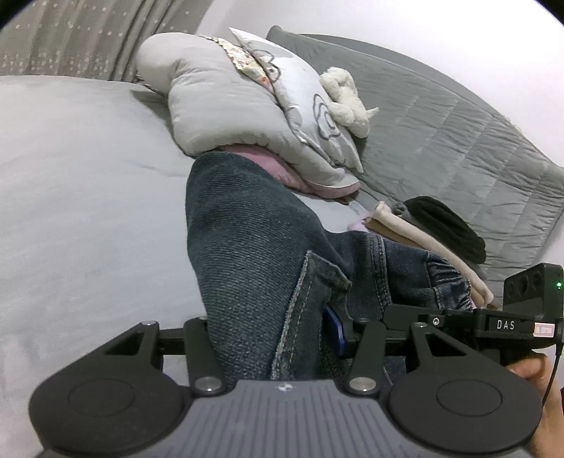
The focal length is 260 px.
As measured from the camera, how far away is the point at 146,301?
24.4 centimetres

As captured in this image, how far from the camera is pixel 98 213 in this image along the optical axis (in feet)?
0.964

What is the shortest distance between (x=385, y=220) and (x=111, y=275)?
52.6 cm

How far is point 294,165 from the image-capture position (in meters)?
0.656

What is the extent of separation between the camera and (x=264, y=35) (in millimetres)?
1423

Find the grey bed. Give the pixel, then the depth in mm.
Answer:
[78,197], 292 mm

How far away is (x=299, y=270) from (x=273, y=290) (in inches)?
0.69

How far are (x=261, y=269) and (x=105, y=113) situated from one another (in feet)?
2.597

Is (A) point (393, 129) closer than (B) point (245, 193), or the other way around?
(B) point (245, 193)

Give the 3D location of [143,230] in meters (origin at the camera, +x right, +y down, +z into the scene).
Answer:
(-0.189, -0.018, 0.320)

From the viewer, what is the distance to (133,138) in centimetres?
52.2

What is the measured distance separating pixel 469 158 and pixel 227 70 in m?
0.818

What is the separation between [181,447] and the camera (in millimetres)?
38

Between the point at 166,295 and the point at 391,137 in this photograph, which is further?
the point at 391,137

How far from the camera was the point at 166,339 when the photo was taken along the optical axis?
86mm

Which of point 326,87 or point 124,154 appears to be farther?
point 326,87

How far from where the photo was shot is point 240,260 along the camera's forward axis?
0.335 ft

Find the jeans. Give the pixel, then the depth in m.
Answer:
(254, 254), 0.105 m

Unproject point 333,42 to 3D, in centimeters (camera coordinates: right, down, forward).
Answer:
(25.7, -104.1, 104.6)
